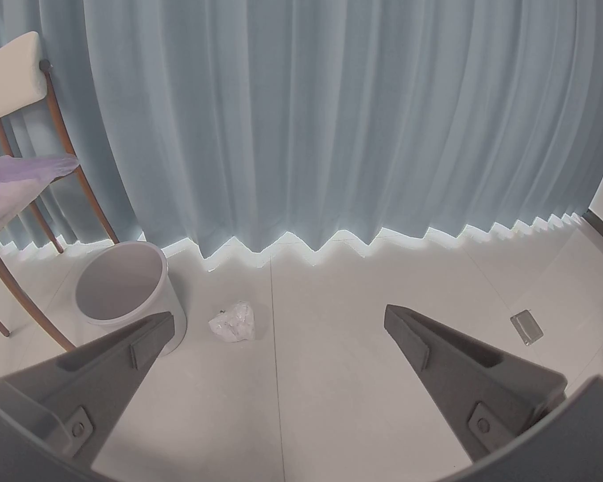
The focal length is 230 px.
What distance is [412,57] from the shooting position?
40.3 centimetres

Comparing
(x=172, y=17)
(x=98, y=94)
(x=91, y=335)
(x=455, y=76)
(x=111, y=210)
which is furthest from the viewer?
(x=111, y=210)

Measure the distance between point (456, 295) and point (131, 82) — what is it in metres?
1.156

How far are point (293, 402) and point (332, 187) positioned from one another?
1.884 ft

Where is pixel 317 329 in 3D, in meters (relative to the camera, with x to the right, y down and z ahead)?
(0.046, 0.251, 0.641)

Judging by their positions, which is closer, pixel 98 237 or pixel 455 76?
pixel 455 76

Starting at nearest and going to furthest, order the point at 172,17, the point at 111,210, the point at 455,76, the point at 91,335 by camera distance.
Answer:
the point at 172,17 < the point at 455,76 < the point at 91,335 < the point at 111,210

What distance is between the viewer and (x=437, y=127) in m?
0.532

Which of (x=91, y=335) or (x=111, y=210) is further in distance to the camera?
(x=111, y=210)

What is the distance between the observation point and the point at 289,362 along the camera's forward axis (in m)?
0.567

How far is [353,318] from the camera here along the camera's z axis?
67.0 cm

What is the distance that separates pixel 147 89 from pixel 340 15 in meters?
0.486

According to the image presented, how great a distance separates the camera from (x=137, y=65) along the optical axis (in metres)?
0.371

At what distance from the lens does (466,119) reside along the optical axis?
51.7 centimetres

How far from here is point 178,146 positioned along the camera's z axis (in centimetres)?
48.6

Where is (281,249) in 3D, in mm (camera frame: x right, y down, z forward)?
(-74, 34, 862)

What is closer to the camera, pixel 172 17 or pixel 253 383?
pixel 172 17

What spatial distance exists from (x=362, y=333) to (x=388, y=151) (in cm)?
50.5

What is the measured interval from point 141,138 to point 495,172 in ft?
3.677

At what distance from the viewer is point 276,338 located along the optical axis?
2.017ft

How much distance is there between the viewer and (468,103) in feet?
1.591

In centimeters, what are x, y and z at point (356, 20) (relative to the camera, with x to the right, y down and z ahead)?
(13.1, -46.6, 35.5)

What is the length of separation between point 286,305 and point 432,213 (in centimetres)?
59.0
